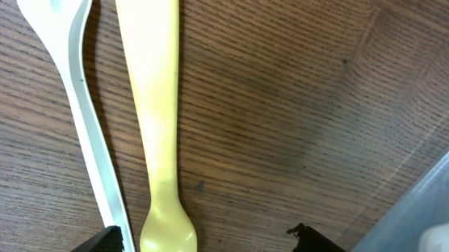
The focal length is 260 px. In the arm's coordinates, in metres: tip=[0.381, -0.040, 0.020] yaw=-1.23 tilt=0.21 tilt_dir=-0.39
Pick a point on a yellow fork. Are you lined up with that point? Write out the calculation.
Yellow fork: pixel (148, 16)
Going straight down, the gripper lands at: (200, 194)
Error right in the picture ≈ -0.019 m
Error up in the picture ≈ 0.077 m
Picture right, in the arm's axes = (cos(yaw), sin(yaw)) = (cos(-1.23), sin(-1.23)) = (0.334, -0.942)
Picture up, in the arm's axes = (-sin(yaw), cos(yaw)) = (0.942, 0.334)
Move = error right · picture right + error up · picture up = -0.019 · (0.334, -0.942) + 0.077 · (0.942, 0.334) = (0.066, 0.044) m
Goal = tip + move = (0.381, -0.040) + (0.066, 0.044) = (0.447, 0.004) m
Distance to move = √(0.066² + 0.044²) = 0.079 m
Lined up (within 0.02 m)? 0.079 ≥ 0.02, so no
